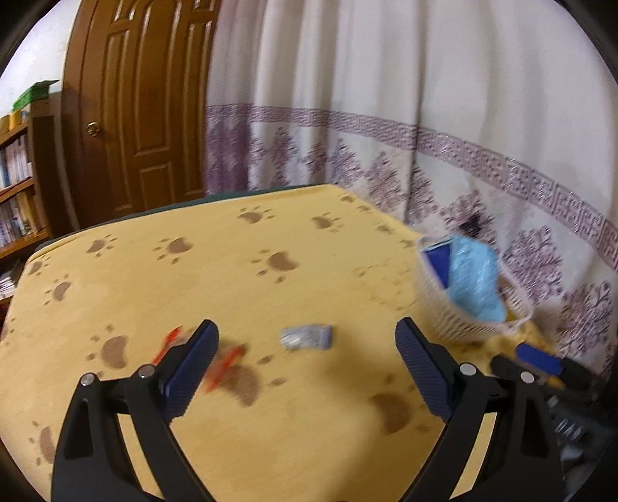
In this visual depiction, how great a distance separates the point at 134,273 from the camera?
0.892 feet

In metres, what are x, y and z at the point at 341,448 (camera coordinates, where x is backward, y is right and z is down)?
(-0.147, 0.029, 0.160)

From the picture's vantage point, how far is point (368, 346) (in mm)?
237

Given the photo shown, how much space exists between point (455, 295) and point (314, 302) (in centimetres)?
16.3

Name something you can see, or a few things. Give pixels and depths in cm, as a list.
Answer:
- small grey foil snack packet (307, 337): 22.8 cm

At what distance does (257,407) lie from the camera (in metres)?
0.17

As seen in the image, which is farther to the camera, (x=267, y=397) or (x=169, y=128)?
(x=169, y=128)

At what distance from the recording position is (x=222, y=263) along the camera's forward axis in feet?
1.05

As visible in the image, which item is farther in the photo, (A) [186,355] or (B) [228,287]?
(B) [228,287]

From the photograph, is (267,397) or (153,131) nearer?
(267,397)

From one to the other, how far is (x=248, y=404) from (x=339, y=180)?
0.58 meters

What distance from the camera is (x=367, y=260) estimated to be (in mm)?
365

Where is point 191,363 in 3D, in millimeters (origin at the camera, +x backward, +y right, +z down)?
(-80, -46, 44)

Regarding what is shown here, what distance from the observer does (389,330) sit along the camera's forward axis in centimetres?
25.8

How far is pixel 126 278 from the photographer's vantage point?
262 mm

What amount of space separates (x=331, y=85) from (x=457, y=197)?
44.4cm

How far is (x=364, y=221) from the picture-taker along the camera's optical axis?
470 millimetres

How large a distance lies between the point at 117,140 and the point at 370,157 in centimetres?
113.7
